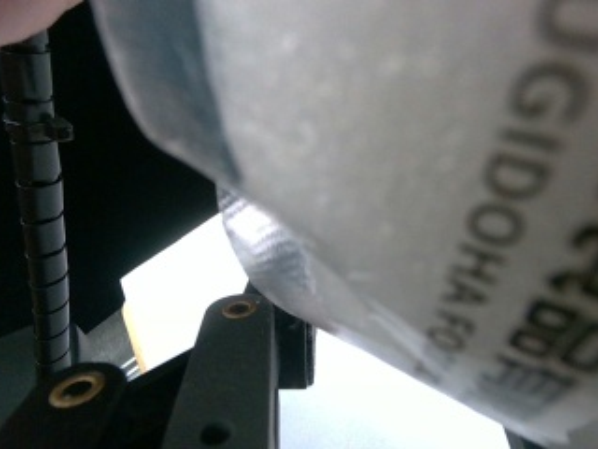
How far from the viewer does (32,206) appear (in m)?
0.117

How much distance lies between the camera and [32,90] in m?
0.104

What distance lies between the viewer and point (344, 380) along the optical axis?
239 mm

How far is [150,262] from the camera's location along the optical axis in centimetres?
40.4

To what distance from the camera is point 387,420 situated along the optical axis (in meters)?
0.213

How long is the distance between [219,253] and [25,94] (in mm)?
273

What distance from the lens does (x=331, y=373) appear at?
0.245 meters

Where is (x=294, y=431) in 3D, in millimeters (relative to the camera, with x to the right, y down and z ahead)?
(-2, 117, 230)

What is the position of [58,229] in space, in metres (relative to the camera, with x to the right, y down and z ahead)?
(-0.069, 0.001, 0.124)

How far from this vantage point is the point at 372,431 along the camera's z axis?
0.212 metres

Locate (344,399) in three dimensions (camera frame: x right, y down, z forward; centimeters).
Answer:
(2.7, 10.0, 23.0)

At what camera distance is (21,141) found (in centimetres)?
10.8

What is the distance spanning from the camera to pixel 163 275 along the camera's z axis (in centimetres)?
38.1
